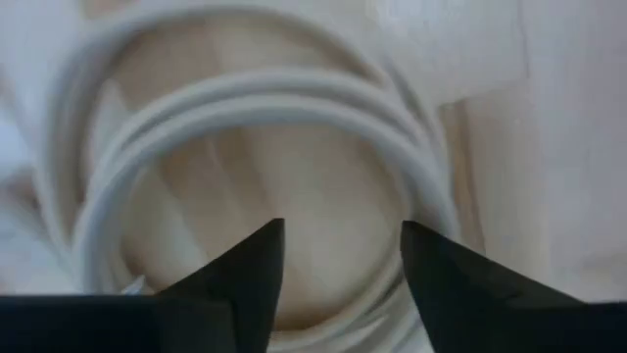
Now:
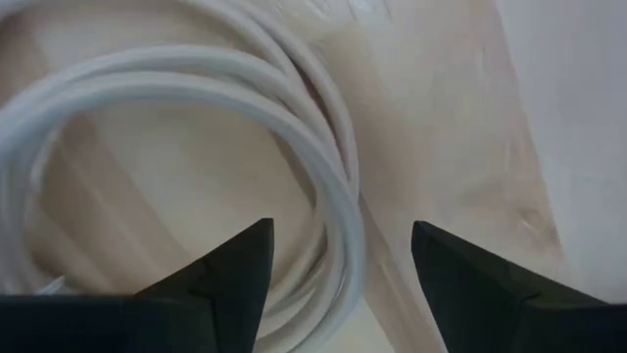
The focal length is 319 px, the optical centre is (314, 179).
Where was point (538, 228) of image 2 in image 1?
out of view
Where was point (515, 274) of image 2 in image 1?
on the gripper
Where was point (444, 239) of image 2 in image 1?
on the gripper
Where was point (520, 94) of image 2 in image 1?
out of view
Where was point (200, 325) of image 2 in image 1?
on the gripper
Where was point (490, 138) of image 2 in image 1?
out of view
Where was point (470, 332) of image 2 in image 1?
on the gripper
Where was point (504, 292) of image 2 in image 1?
on the gripper
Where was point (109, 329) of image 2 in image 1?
on the gripper
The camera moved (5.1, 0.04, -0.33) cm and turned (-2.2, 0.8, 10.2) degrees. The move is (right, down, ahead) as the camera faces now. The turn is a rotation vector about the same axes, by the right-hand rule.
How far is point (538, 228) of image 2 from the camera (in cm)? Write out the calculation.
Same point in image 1: out of view, so can't triangulate
Depth ≈ 13.5 cm
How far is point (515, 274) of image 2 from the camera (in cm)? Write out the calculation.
Same point in image 1: it moves with the camera, so can't triangulate
Depth ≈ 6.8 cm
